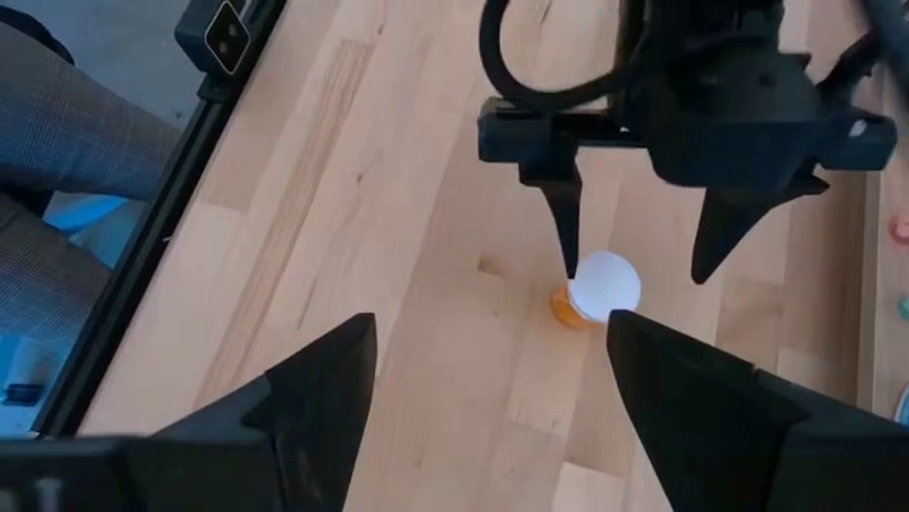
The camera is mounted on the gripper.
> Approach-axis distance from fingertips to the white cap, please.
That'd be 16.8 centimetres.
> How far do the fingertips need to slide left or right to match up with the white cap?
Approximately 8.4 centimetres right.
